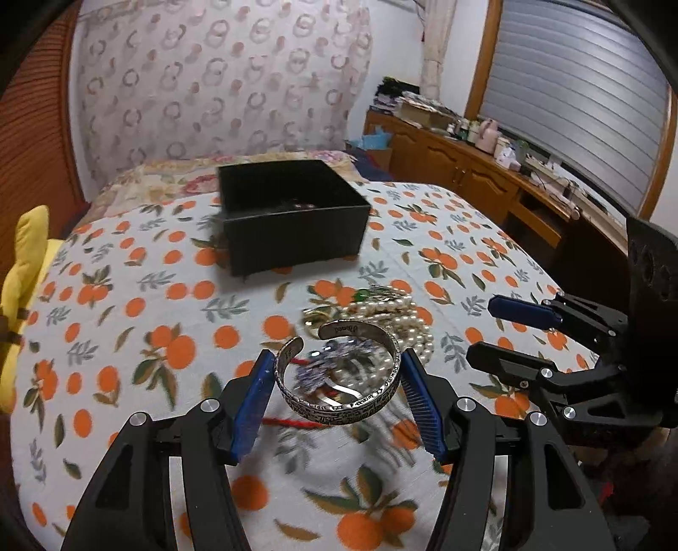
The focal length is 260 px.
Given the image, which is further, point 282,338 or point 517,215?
point 517,215

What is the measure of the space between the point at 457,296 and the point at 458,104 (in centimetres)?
211.9

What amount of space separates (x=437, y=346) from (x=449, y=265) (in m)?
0.118

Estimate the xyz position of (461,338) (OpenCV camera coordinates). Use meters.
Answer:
(0.106, 0.043, 0.205)

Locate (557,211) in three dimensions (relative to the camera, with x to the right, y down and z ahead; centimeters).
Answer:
(104.2, -37.0, 87.9)

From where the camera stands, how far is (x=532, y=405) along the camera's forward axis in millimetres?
162

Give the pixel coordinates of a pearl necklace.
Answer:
[401,314]

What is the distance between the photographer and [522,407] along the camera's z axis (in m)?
0.161

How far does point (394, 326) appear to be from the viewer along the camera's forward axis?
187mm

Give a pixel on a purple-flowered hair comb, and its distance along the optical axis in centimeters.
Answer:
[334, 373], 15.4 centimeters

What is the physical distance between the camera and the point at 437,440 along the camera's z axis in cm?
6.6

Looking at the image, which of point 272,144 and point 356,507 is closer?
point 356,507

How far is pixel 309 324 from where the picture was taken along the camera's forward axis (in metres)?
0.192

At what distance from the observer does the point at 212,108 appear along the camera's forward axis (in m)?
1.401

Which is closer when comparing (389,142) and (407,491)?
(407,491)

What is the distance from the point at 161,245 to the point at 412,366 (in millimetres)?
263

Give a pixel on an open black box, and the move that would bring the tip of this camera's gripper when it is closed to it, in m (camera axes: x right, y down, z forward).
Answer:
(293, 220), offset (-0.036, -0.088, 0.068)

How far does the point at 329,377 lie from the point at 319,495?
7.3 centimetres

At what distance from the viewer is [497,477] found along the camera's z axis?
118mm

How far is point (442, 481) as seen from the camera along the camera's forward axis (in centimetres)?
11.9

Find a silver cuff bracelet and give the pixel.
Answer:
(340, 407)

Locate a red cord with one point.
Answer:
[289,421]
